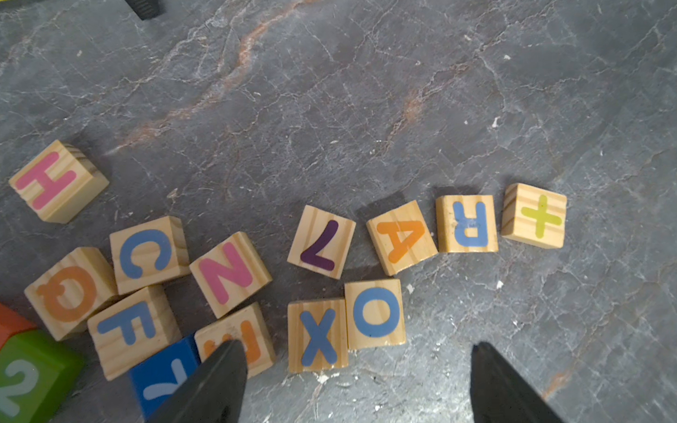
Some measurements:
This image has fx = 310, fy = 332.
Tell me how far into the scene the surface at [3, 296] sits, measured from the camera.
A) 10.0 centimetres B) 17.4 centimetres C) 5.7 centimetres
B
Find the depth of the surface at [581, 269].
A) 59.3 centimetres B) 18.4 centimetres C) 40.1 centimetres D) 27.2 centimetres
B
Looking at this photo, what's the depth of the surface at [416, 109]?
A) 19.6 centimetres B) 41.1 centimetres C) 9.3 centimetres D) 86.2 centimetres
A
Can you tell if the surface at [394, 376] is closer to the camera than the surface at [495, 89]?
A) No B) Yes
B
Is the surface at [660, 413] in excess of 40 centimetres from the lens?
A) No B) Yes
A
